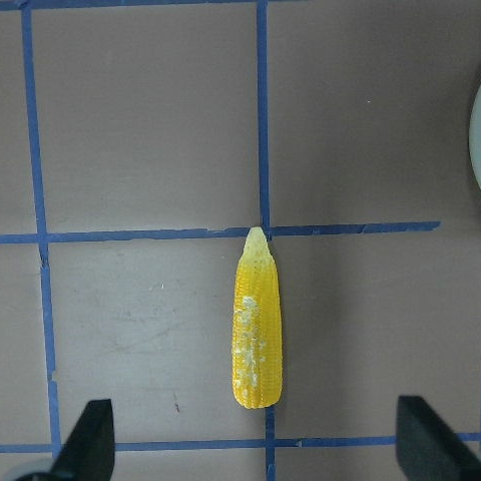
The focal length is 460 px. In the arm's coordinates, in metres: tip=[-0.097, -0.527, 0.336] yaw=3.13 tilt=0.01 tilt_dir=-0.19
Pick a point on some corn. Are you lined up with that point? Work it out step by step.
Corn: at (258, 313)
Spot straight below the gripper: (229, 262)
Offset right in the picture ≈ 0.028 m
Offset up in the picture ≈ -0.049 m
Picture right, in the arm's axes = (cos(yaw), sin(yaw)) = (cos(3.13), sin(3.13)) = (-1.000, 0.012)
Picture up, in the arm's axes = (-sin(yaw), cos(yaw)) = (-0.012, -1.000)
Move = offset right × picture right + offset up × picture up = 0.028 × (-1.000, 0.012) + (-0.049) × (-0.012, -1.000) = (-0.027, 0.049) m
Goal = tip + move = (-0.097, -0.527) + (-0.027, 0.049) = (-0.124, -0.478) m
Length of the move = √((-0.027)² + 0.049²) = 0.056 m
Lined up (within 0.02 m)? 0.056 ≥ 0.02, so no
